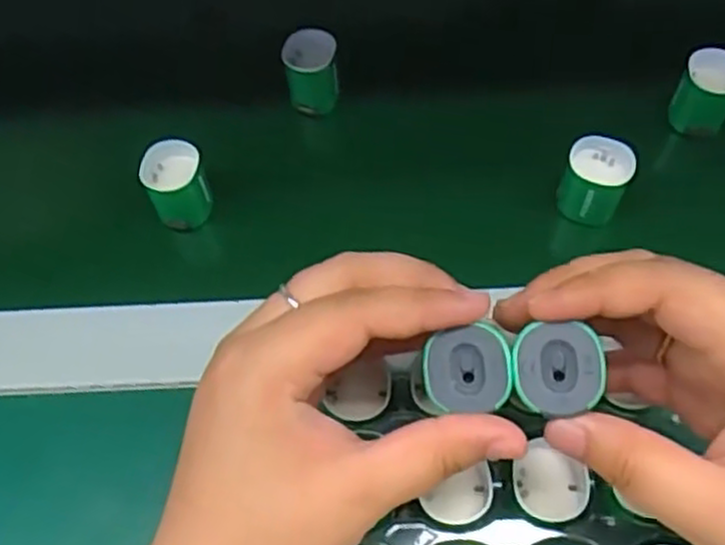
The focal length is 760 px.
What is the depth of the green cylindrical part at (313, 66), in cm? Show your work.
Opposite edges: (308, 28), (312, 115)
Physical span ≈ 4.7 cm
Span in pixels = sqrt((312 - 308)^2 + (115 - 28)^2) = 87 px
Depth = focal length * physical span / span in pixels = 760 * 4.7 / 87 = 41.1 cm
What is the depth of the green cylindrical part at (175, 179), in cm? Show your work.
Opposite edges: (174, 138), (174, 230)
Physical span ≈ 4.6 cm
Span in pixels = 230 - 138 = 92 px
Depth = focal length * physical span / span in pixels = 760 * 4.6 / 92 = 38.0 cm
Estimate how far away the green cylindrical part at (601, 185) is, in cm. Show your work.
Opposite edges: (609, 136), (582, 224)
Physical span ≈ 4.6 cm
Span in pixels = sqrt((609 - 582)^2 + (224 - 136)^2) = 92 px
Depth = focal length * physical span / span in pixels = 760 * 4.6 / 92 = 38.0 cm
